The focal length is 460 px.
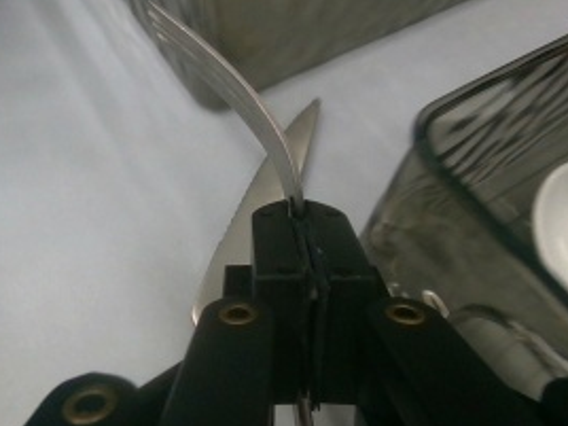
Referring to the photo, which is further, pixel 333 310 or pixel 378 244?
pixel 378 244

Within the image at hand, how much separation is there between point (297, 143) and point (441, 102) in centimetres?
8.4

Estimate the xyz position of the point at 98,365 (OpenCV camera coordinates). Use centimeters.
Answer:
(-5.5, 4.5, 13.2)

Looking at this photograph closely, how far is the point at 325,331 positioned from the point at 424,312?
16mm

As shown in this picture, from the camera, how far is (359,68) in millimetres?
201

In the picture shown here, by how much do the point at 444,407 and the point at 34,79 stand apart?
0.191 meters

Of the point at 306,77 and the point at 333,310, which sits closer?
the point at 333,310

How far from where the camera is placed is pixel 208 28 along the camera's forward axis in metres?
0.148

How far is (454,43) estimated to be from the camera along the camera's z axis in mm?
216

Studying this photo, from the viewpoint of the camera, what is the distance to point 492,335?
9.0cm

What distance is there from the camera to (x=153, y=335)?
138 mm

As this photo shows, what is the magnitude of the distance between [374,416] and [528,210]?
0.130 m

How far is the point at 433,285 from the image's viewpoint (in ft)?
0.347

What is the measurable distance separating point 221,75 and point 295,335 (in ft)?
0.200

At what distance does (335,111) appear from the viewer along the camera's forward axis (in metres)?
0.189

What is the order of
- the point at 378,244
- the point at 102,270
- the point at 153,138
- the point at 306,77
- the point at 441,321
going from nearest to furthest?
the point at 441,321, the point at 378,244, the point at 102,270, the point at 153,138, the point at 306,77

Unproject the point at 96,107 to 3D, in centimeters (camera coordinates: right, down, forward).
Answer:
(-7.4, -4.2, 17.7)

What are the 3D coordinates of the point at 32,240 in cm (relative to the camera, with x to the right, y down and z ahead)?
(-8.4, 0.9, 14.8)

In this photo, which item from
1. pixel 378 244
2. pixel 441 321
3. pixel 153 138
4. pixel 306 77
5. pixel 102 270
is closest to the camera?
pixel 441 321

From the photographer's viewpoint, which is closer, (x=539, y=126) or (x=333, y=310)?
(x=333, y=310)

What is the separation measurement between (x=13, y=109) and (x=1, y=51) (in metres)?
0.033

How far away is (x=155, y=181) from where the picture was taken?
16.4 cm

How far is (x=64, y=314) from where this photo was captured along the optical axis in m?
0.138
